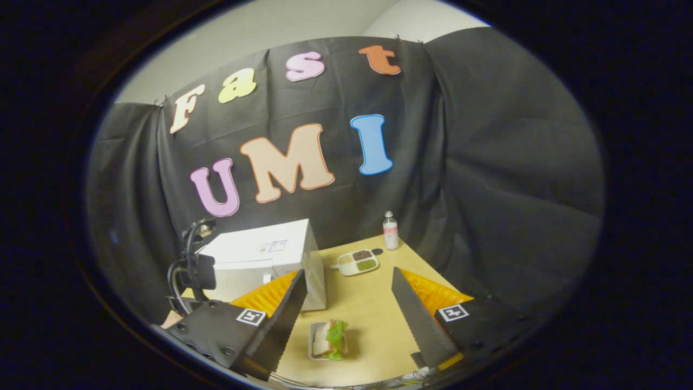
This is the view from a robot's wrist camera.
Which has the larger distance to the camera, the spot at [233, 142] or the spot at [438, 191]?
The spot at [438, 191]
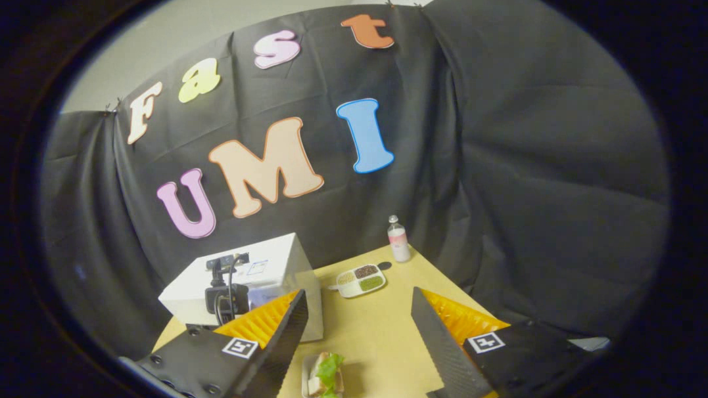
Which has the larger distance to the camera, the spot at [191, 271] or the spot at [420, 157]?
The spot at [420, 157]
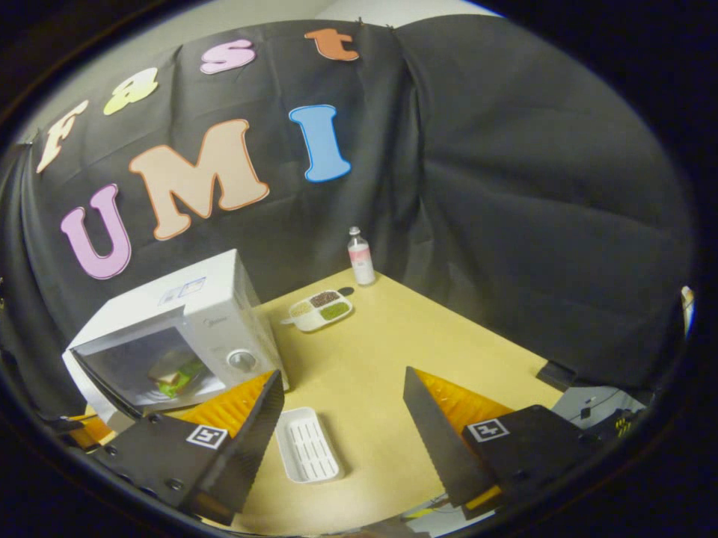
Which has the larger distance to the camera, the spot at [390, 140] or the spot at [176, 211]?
The spot at [390, 140]
